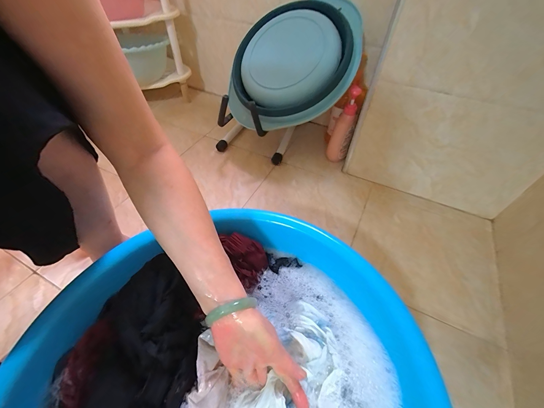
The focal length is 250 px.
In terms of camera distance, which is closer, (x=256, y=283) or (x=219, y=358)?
(x=219, y=358)

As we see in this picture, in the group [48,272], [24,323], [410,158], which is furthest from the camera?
[410,158]

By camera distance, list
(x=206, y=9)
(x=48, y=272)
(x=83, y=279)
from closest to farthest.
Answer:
(x=83, y=279) → (x=48, y=272) → (x=206, y=9)

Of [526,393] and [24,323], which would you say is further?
[24,323]

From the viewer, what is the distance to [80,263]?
1.790 feet

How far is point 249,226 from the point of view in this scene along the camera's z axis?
44.8 cm

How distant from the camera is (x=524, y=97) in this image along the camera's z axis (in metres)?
0.475

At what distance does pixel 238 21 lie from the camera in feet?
2.694

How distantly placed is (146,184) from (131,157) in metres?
0.033

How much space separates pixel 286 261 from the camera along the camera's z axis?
1.473ft

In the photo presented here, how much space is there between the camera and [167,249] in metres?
0.300

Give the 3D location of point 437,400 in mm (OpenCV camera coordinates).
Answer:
(190, 224, 281)

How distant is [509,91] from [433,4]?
0.727ft

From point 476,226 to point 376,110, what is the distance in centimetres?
41.4

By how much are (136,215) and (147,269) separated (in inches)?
13.73

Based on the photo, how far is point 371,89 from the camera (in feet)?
1.848

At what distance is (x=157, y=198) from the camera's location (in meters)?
0.285

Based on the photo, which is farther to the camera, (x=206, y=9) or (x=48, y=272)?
(x=206, y=9)

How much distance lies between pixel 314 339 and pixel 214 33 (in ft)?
3.320

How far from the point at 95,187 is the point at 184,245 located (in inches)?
5.53

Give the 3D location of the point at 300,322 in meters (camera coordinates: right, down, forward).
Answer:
(0.044, 0.184, 0.382)

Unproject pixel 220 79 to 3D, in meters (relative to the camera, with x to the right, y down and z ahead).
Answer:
(-0.204, -0.497, 0.978)

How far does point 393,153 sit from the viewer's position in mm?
661
